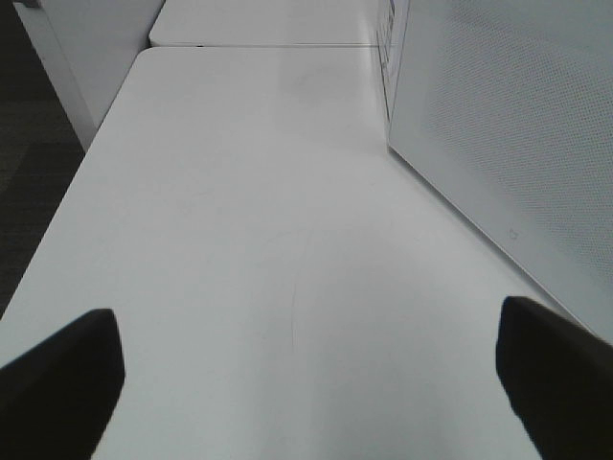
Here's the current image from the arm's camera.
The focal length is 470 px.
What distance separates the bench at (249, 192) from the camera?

509 millimetres, roughly.

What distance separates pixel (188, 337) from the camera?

396 millimetres, roughly.

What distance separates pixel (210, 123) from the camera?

592 millimetres, roughly.

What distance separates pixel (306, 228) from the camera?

473 millimetres, roughly.

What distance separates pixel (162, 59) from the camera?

693 millimetres, roughly.

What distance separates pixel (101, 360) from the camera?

109 millimetres, roughly.

